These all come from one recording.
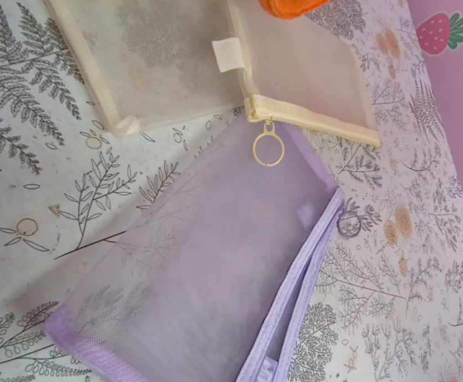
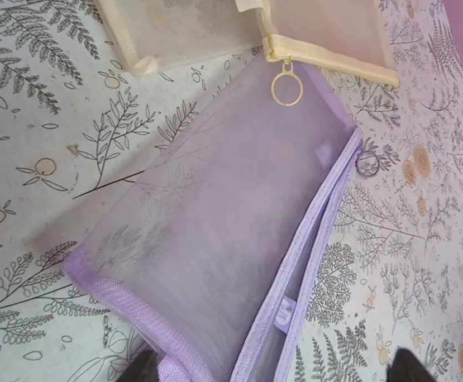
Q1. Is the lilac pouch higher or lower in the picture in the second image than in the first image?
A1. higher

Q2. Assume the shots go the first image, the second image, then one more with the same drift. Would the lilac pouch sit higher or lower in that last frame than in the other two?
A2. higher

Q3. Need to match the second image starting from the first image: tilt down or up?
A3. down

